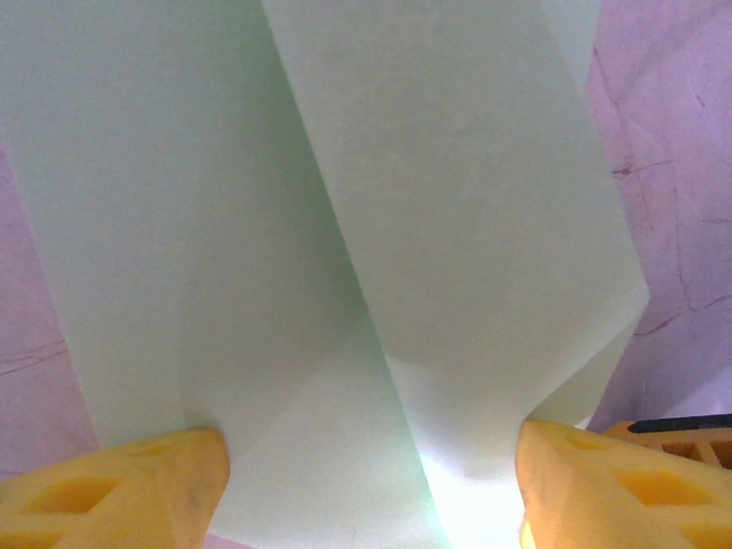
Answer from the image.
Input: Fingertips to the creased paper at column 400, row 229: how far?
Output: The distance from the fingertips to the creased paper at column 400, row 229 is 4.5 cm.
